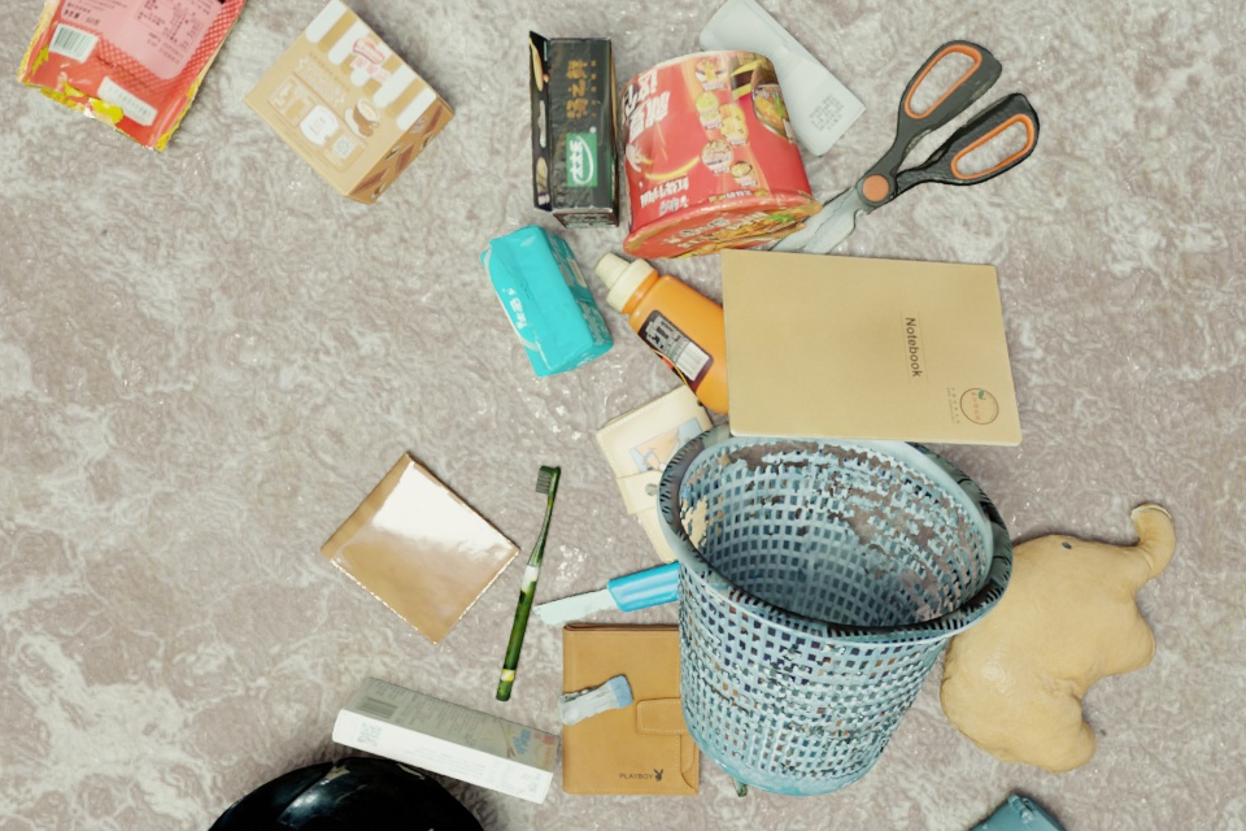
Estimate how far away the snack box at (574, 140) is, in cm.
80.8
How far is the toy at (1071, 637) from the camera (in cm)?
88.4
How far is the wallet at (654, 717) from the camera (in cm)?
90.8
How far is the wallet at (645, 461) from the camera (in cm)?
89.0
